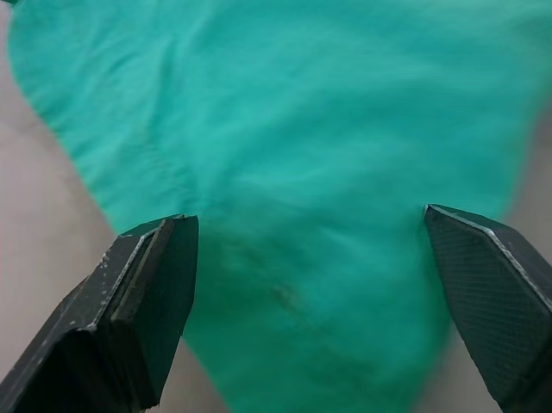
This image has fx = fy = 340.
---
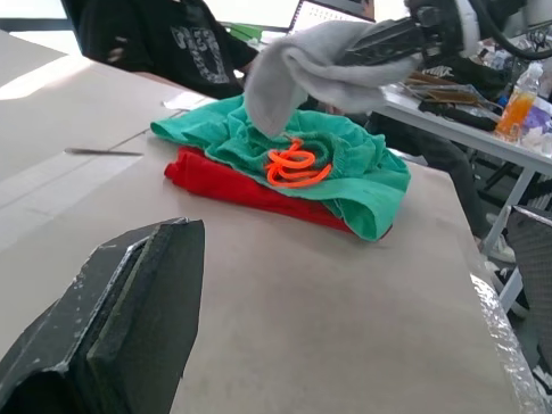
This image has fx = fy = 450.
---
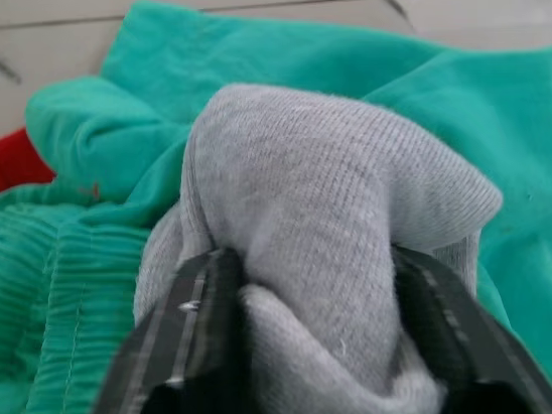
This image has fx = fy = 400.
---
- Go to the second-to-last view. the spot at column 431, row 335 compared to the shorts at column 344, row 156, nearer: The spot at column 431, row 335
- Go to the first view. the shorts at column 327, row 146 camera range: 10 centimeters
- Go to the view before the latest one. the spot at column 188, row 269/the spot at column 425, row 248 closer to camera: The spot at column 188, row 269
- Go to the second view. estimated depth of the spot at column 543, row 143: 117 centimeters
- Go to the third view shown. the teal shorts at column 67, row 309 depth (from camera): 9 centimeters
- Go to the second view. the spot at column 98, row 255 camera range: 7 centimeters
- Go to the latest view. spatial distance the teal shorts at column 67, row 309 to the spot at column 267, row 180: 6 centimeters
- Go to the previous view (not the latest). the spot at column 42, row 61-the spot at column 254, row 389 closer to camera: The spot at column 254, row 389
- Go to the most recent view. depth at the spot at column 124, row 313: 9 centimeters
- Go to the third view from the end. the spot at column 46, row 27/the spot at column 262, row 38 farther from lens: The spot at column 46, row 27
